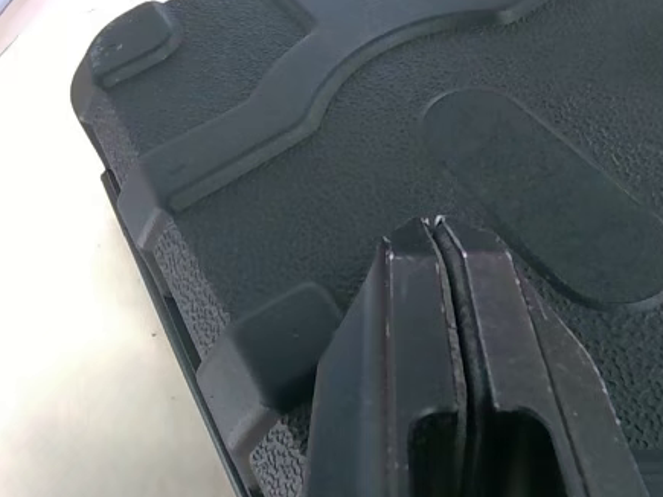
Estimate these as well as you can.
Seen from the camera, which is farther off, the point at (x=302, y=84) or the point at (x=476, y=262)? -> Of the point at (x=302, y=84) and the point at (x=476, y=262), the one with the larger depth is the point at (x=302, y=84).
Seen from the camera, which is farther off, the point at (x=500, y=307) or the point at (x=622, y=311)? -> Of the point at (x=500, y=307) and the point at (x=622, y=311), the one with the larger depth is the point at (x=622, y=311).
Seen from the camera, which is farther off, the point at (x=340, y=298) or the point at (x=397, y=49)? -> Of the point at (x=340, y=298) and the point at (x=397, y=49), the one with the larger depth is the point at (x=397, y=49).
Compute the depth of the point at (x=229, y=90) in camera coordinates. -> The camera is separated from the point at (x=229, y=90) by 14.1 centimeters.
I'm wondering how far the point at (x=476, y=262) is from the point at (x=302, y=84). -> Taking depth into account, the point at (x=302, y=84) and the point at (x=476, y=262) are 7.6 centimeters apart.
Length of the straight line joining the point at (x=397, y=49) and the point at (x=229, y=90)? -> Measured point to point, the point at (x=397, y=49) and the point at (x=229, y=90) are 4.1 centimeters apart.
